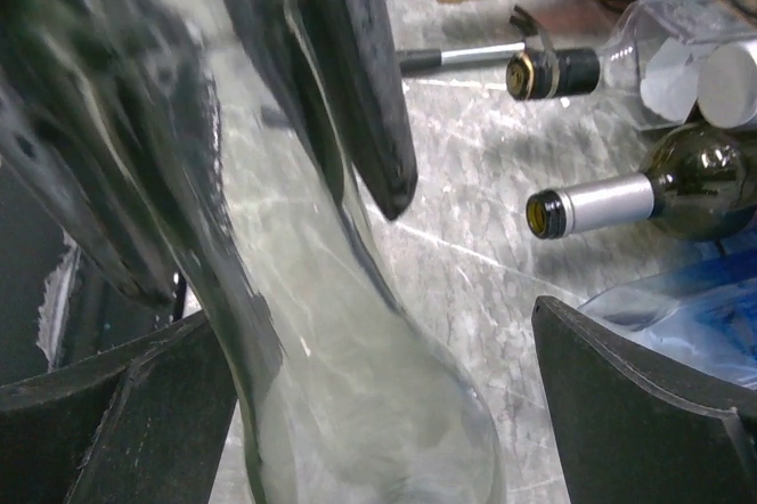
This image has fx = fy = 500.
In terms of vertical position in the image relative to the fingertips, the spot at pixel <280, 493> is further down.
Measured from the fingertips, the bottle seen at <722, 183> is 0.236 m away.
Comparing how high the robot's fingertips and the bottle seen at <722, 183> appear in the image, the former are lower.
